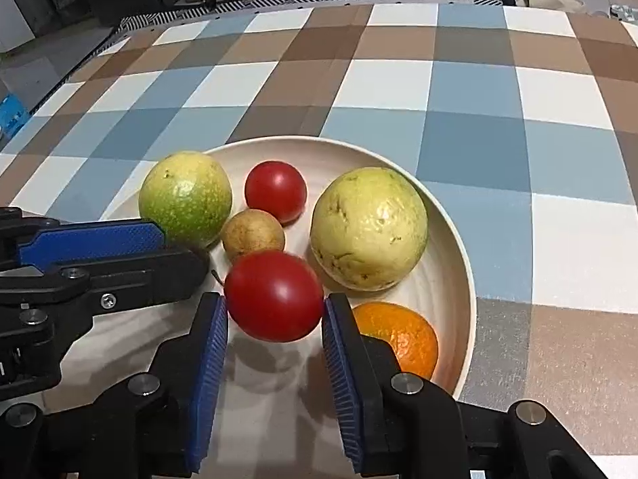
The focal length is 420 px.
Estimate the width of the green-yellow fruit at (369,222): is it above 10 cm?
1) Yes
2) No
2
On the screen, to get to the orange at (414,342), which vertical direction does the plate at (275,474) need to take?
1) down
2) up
2
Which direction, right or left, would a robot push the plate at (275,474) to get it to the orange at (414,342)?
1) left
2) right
2
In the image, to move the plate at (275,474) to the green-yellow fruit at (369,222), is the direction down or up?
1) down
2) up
2
